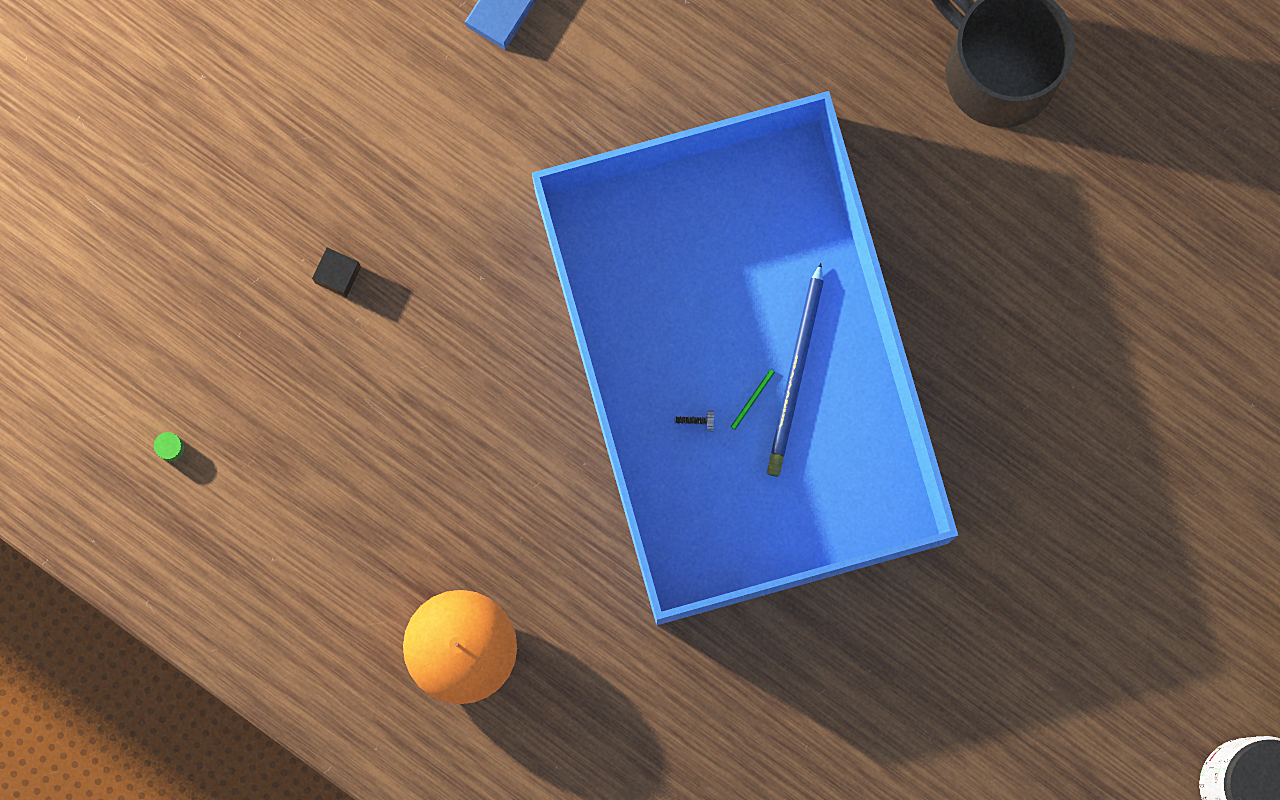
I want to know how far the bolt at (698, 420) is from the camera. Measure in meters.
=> Estimated at 2.28 m.
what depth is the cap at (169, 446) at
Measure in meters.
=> About 2.27 m.
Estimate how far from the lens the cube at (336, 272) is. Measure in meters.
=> I'd say 2.28 m.
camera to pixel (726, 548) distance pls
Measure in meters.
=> That's 2.28 m.
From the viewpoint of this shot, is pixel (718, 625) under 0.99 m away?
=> nope
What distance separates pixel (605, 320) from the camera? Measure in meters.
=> About 2.30 m.
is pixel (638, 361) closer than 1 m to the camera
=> nope
